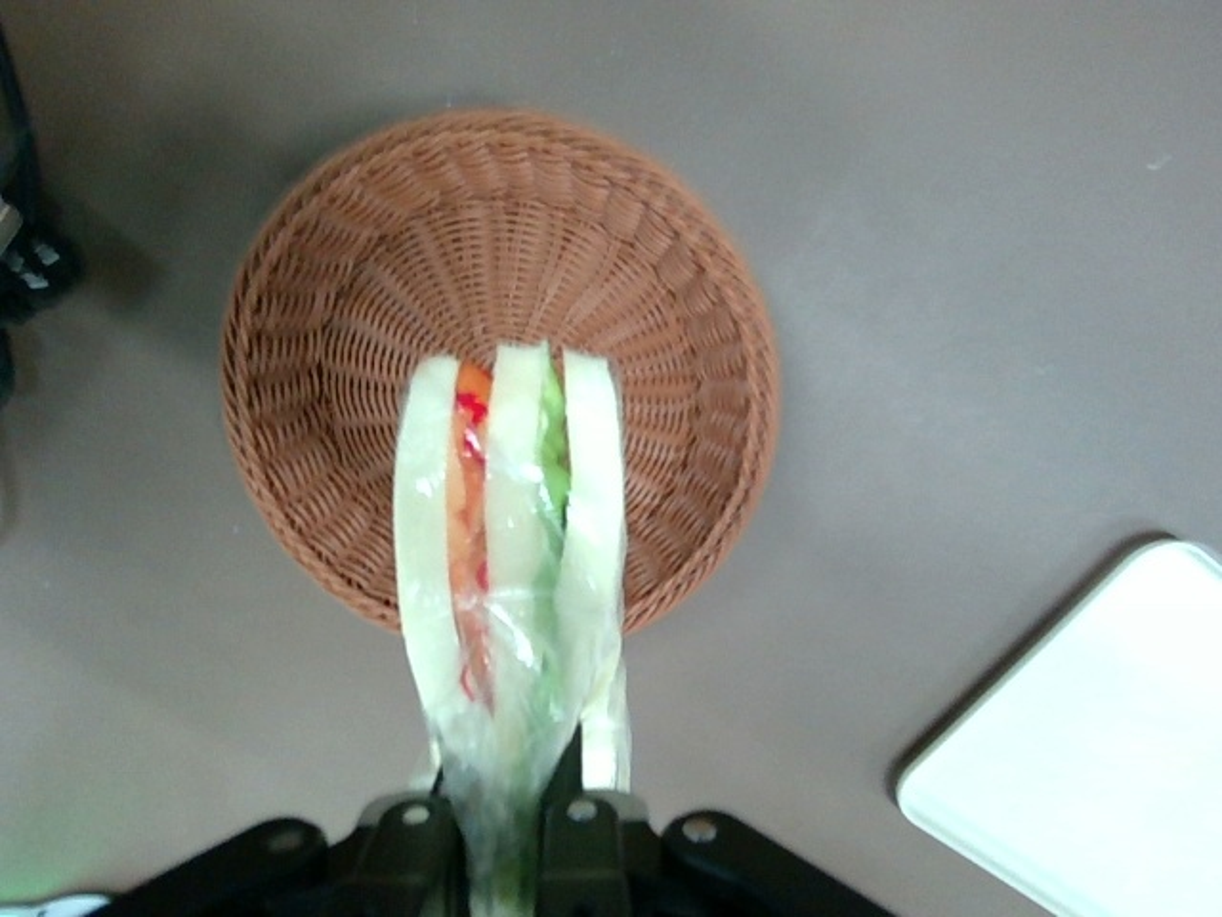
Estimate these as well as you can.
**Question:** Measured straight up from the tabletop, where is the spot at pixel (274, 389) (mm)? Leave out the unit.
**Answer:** 35

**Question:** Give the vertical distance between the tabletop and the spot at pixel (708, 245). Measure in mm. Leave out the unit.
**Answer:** 56

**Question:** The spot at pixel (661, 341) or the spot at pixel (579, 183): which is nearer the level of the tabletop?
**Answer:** spot at pixel (661, 341)

